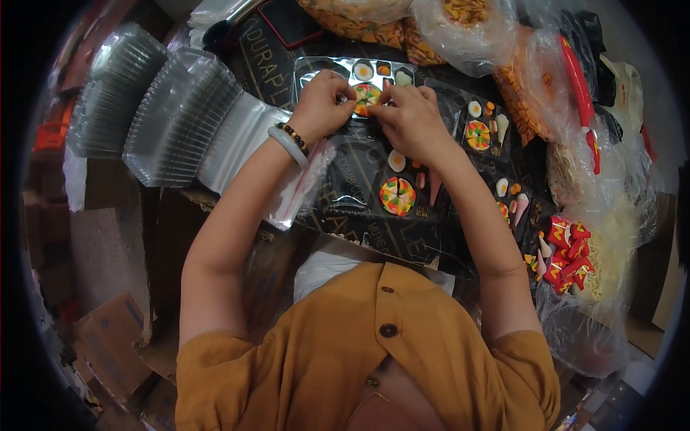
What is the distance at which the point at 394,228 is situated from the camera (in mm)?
356

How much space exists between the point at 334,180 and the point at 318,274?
0.746ft

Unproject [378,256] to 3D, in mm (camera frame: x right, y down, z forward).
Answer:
(44, 83, 437)

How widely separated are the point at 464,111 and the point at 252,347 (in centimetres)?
47.3

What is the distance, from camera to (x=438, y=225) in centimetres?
36.0

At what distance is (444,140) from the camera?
0.254m

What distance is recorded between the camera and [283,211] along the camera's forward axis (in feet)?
1.079

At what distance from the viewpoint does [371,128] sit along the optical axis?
0.336 metres

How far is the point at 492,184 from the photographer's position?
35.5cm

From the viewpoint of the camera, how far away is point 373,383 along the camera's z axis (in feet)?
0.571

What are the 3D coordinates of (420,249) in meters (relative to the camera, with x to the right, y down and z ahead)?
(0.110, 0.059, 0.364)

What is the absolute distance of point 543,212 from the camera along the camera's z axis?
38.4 centimetres

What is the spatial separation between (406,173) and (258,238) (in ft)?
0.803

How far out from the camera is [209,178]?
0.310 metres

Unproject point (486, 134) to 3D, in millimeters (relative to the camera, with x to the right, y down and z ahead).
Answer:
(235, -147, 330)
